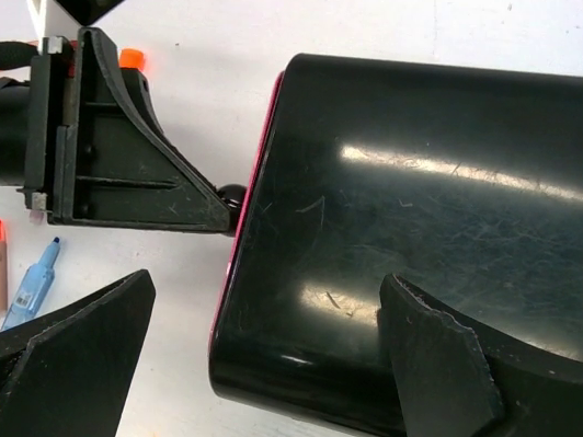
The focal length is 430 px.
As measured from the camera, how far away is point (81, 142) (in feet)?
0.701

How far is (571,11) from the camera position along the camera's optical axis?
420 mm

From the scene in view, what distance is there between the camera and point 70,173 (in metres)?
0.210

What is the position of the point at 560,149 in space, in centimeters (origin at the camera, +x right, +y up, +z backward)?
(11.9, 3.1, -19.2)

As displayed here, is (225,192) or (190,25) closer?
(225,192)

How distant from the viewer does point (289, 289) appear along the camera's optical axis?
0.633 ft

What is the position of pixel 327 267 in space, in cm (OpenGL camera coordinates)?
(1.6, -2.2, -19.3)

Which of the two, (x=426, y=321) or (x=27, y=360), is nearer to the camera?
(x=27, y=360)

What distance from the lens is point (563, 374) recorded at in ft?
0.220

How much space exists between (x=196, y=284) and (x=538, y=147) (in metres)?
0.298

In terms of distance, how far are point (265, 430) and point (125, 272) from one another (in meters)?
0.198

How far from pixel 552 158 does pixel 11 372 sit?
0.688ft

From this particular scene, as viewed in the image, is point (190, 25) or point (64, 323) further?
point (190, 25)

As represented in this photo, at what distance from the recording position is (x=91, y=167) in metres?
0.221

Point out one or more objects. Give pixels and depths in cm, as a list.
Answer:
- cabinet (426, 208): 19.4 cm

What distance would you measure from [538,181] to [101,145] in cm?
21.1

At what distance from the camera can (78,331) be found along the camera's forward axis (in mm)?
95

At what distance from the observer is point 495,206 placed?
0.189 metres
